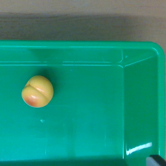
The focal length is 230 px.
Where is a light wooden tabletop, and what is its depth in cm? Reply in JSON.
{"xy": [71, 7], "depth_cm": 48.2}
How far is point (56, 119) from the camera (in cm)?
48.3
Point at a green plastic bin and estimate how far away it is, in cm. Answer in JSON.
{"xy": [142, 83], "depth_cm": 41.4}
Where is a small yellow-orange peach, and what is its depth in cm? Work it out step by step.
Location: (37, 91)
Edge pixels: (29, 105), (47, 79)
Size in the image = √((47 − 29)² + (105 − 79)²) = 32 px
True size ≈ 6.1 cm
Distance from the camera = focal length × true size / size in the image = 230 × 6.1 / 32 = 43.8 cm
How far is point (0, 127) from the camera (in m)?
0.477
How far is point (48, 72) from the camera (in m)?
0.480
